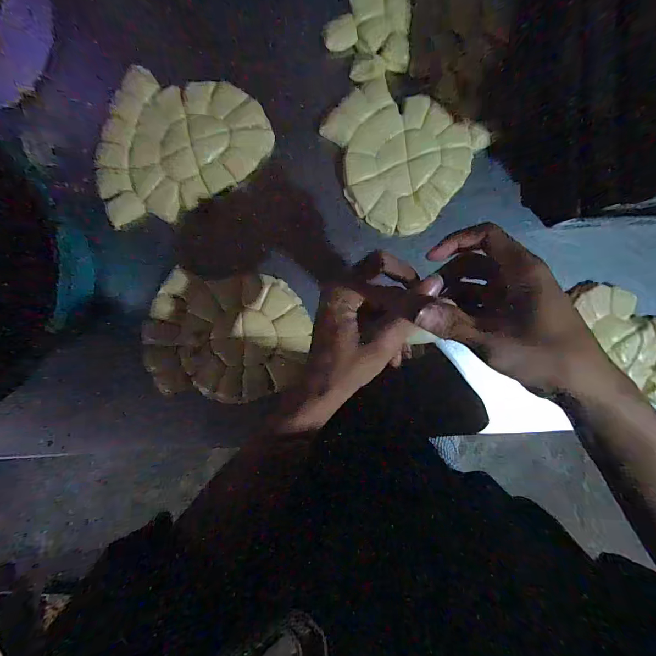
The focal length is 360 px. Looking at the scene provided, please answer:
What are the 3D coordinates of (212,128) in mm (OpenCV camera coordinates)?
(-144, -249, 447)

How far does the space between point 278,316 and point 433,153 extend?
0.295 m

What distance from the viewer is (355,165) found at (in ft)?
1.540

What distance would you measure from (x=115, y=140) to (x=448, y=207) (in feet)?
1.422

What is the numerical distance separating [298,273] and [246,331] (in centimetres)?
10.2

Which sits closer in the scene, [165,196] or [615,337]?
[165,196]

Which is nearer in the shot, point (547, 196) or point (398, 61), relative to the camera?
point (398, 61)

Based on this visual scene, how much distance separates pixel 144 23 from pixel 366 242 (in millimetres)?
372

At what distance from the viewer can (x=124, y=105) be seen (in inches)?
17.55

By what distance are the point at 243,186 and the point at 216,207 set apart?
0.044m

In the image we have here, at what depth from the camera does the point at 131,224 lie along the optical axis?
454 mm

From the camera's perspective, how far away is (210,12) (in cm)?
43.4

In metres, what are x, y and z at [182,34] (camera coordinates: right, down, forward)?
(-0.178, -0.360, 0.440)

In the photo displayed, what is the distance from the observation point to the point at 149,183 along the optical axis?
45.2cm

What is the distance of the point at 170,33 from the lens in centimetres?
44.0

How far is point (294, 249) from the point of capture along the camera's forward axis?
1.582 ft

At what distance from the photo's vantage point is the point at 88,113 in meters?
0.434

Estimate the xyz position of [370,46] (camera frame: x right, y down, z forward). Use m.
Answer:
(0.055, -0.361, 0.460)

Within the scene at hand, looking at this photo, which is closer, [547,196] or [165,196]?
[165,196]

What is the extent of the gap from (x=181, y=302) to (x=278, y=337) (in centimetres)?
13.4

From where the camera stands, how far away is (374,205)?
0.469 metres
